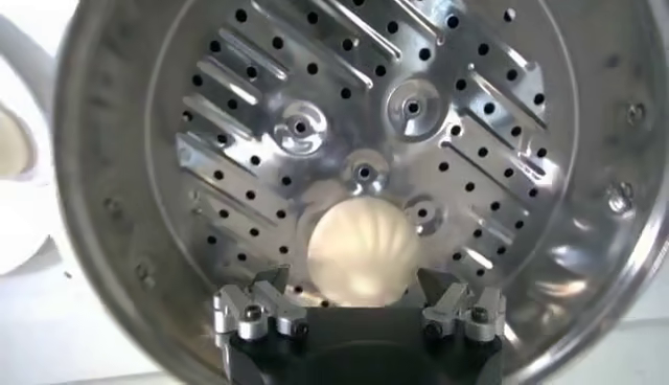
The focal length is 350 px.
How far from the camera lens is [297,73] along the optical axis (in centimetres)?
20.2

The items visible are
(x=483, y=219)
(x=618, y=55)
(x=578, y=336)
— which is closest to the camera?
(x=618, y=55)

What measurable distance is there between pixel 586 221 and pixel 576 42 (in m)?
0.106

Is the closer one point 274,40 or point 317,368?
point 317,368

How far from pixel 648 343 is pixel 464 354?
0.446 meters

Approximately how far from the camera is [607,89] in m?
0.191

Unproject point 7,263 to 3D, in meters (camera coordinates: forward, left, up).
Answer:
(0.401, 0.387, -0.075)

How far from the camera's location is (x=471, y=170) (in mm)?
226

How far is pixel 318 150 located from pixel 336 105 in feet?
0.098

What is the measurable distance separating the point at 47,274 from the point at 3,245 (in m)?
0.057

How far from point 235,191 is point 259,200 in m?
0.016

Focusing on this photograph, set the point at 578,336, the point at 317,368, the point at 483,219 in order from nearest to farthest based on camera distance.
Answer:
the point at 317,368
the point at 578,336
the point at 483,219

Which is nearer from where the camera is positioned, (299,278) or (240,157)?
(240,157)

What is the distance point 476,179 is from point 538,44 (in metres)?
0.087

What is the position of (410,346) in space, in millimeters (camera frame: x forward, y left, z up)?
(142, -30, -61)

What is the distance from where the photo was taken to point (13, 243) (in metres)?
0.394

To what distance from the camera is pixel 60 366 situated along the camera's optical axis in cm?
51.0

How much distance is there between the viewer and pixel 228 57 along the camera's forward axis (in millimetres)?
197

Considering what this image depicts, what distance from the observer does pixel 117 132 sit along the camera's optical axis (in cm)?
17.7

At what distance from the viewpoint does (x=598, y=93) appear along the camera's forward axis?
7.79 inches

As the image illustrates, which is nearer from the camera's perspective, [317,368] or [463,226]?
[317,368]

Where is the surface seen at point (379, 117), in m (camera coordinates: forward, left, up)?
(0.212, -0.026, 0.050)

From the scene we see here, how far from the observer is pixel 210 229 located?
233mm
